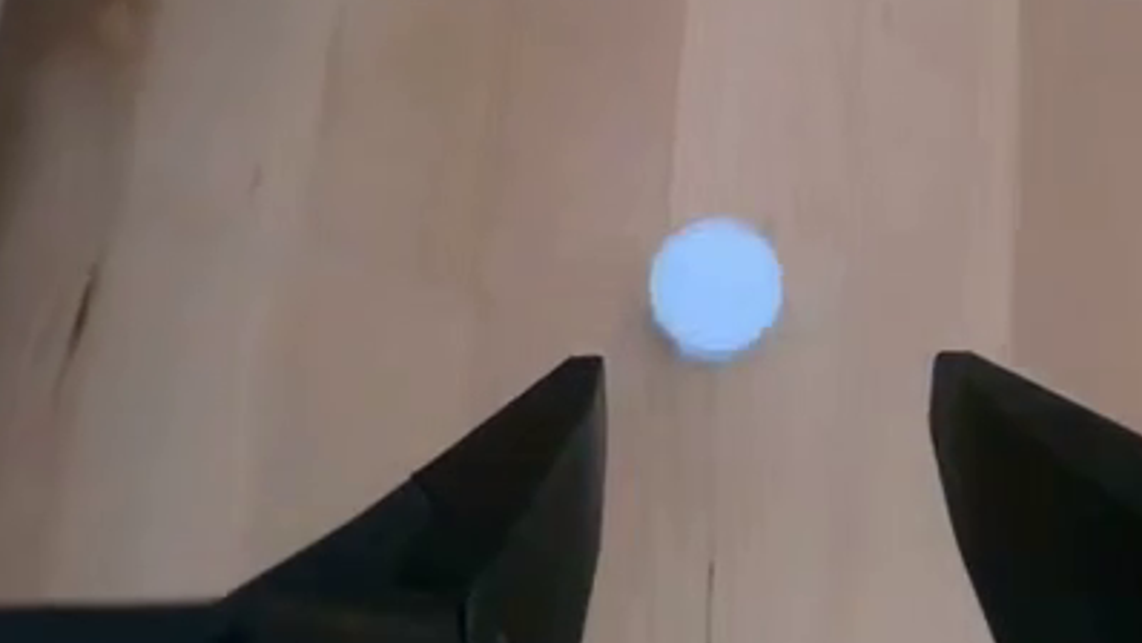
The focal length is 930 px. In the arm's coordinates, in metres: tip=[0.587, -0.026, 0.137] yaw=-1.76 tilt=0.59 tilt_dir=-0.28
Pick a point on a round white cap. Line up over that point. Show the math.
Round white cap: pixel (715, 279)
Going straight down, the gripper lands at: (692, 430)
Offset right in the picture ≈ 0.001 m
Offset up in the picture ≈ 0.028 m
Picture right, in the arm's axes = (cos(yaw), sin(yaw)) = (cos(-1.76), sin(-1.76)) = (-0.188, -0.982)
Picture up, in the arm's axes = (-sin(yaw), cos(yaw)) = (0.982, -0.188)
Move = offset right × picture right + offset up × picture up = 0.001 × (-0.188, -0.982) + 0.028 × (0.982, -0.188) = (0.027, -0.006) m
New position = tip + move = (0.587, -0.026) + (0.027, -0.006) = (0.614, -0.032) m
Length of the move = √(0.027² + (-0.006)²) = 0.028 m
Lined up before moving (within 0.02 m)? 0.028 ≥ 0.02, so no
